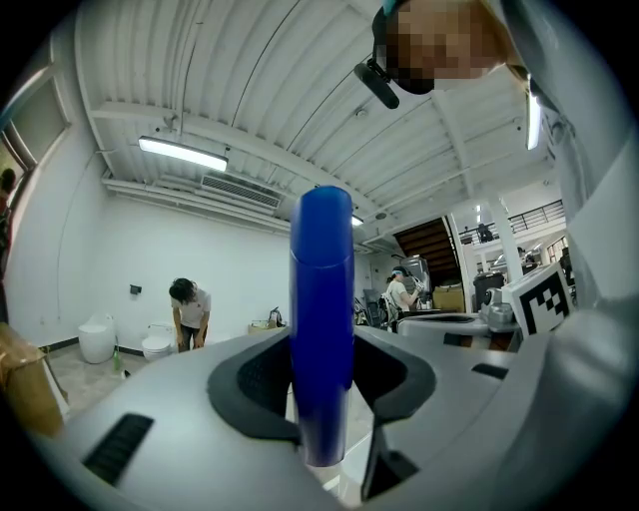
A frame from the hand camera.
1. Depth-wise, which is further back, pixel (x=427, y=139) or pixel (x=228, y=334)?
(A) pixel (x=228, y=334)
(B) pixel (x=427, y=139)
A
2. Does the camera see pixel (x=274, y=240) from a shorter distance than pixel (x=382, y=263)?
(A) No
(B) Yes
B
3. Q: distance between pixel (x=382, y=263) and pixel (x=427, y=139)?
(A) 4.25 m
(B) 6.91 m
A
